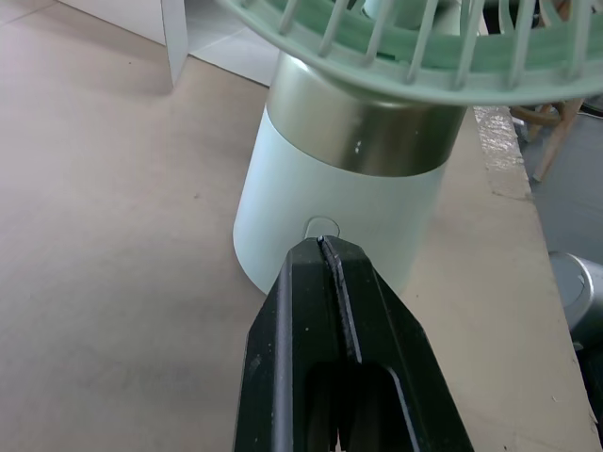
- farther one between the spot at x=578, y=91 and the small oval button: The small oval button
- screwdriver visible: N
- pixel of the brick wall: Brick wall not found
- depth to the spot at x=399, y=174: 4.1 inches
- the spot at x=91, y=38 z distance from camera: 10.9 inches
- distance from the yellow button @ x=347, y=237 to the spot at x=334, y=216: Not visible
